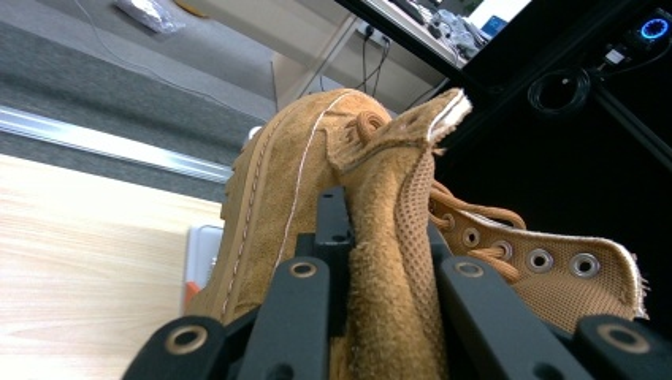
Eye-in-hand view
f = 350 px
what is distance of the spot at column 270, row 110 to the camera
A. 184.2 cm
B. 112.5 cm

A

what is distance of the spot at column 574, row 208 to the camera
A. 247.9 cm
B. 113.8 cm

B

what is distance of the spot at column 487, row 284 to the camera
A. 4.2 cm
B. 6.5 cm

B

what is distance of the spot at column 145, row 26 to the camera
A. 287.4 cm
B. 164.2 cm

B

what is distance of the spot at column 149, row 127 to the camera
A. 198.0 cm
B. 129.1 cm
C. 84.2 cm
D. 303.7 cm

B

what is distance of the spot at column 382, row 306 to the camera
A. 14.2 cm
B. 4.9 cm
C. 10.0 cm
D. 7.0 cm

D

